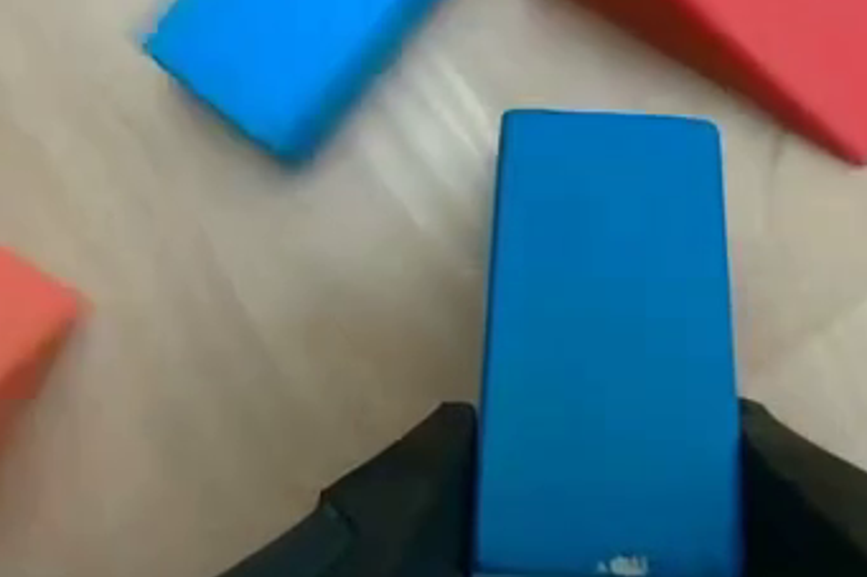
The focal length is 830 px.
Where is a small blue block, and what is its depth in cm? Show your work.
Position in the image: (611, 390)
Edge pixels: (486, 355), (733, 355)
Span in pixels = 733 - 486 = 247 px
Actual span ~ 2.9 cm
Distance = focal length * actual span / span in pixels = 830 * 2.9 / 247 = 9.7 cm
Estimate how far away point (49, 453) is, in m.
0.12
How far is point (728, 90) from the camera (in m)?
0.13
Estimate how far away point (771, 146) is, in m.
0.13
